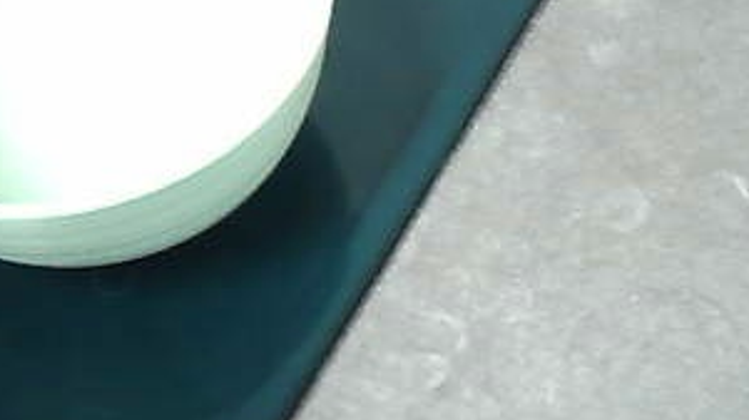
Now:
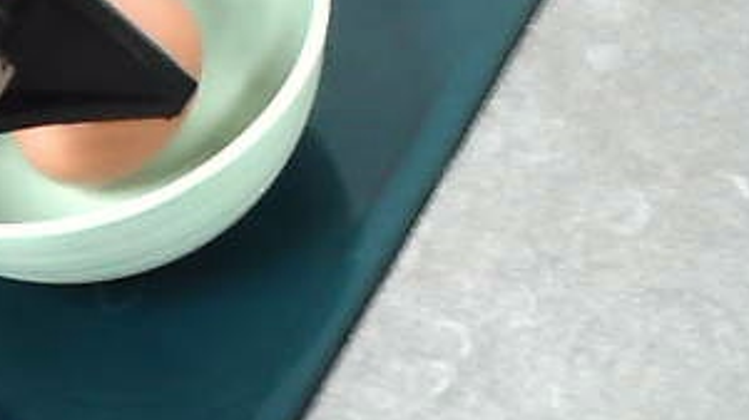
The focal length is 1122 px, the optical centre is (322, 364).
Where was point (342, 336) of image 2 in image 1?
[338, 327]
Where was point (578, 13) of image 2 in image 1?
[581, 10]
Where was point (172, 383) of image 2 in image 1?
[167, 371]
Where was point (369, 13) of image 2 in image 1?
[372, 4]
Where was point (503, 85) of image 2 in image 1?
[505, 80]
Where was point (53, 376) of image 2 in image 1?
[47, 361]
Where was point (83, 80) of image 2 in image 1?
moved
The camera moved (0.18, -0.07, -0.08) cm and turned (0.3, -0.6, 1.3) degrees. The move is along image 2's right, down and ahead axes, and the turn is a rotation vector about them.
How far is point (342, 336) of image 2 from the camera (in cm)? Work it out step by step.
Match in image 1: (338, 327)
Lens distortion: small
Corrected for the turn = (338, 327) rotated by (-0.3, 0.6, -1.3) degrees = (349, 332)
Shift in x = 349 - 342 = 7 px, too small to triangulate
Estimated depth ≈ 29.2 cm
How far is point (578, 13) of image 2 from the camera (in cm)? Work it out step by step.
Match in image 1: (581, 10)
Lens distortion: small
Corrected for the turn = (581, 10) rotated by (-0.3, 0.6, -1.3) degrees = (585, 10)
Shift in x = 585 - 578 = 7 px, too small to triangulate
Estimated depth ≈ 34.1 cm
